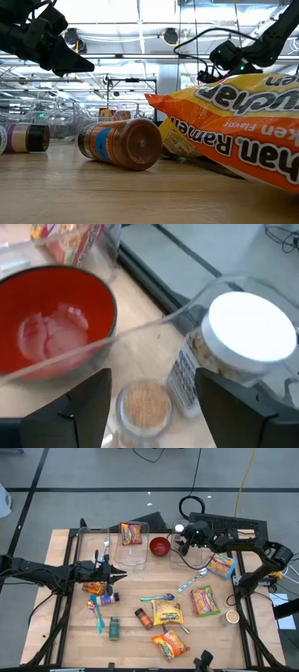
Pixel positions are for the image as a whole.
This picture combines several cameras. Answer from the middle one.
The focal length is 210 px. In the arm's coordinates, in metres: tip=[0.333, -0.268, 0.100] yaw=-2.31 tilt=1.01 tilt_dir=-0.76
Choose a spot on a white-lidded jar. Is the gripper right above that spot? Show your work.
White-lidded jar: pixel (250, 333)
Spot straight below the gripper: (140, 423)
Offset right in the image ≈ 0.047 m
Offset up in the image ≈ 0.013 m
Image right, in the arm's axes = (cos(yaw), sin(yaw)) = (cos(-2.31), sin(-2.31)) = (-0.674, -0.739)
Image up, in the arm's axes = (-sin(yaw), cos(yaw)) = (0.739, -0.674)
Move = offset right × image right + offset up × image up = 0.047 × (-0.674, -0.739) + 0.013 × (0.739, -0.674) = (-0.022, -0.043) m
Goal = tip + move = (0.333, -0.268) + (-0.022, -0.043) = (0.311, -0.311) m
Length of the move = √((-0.022)² + (-0.043)²) = 0.048 m
Lined up (within 0.02 m)? 0.048 ≥ 0.02, so no
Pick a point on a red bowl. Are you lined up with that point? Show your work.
Red bowl: pixel (42, 320)
Spot straight below the gripper: (140, 423)
Offset right in the image ≈ -0.095 m
Offset up in the image ≈ 0.082 m
Image right, in the arm's axes = (cos(yaw), sin(yaw)) = (cos(-2.31), sin(-2.31)) = (-0.674, -0.739)
Image up, in the arm's axes = (-sin(yaw), cos(yaw)) = (0.739, -0.674)
Move = offset right × image right + offset up × image up = -0.095 × (-0.674, -0.739) + 0.082 × (0.739, -0.674) = (0.125, 0.015) m
Goal = tip + move = (0.333, -0.268) + (0.125, 0.015) = (0.458, -0.253) m
Length of the move = √(0.125² + 0.015²) = 0.126 m
Lined up (within 0.02 m)? 0.126 ≥ 0.02, so no
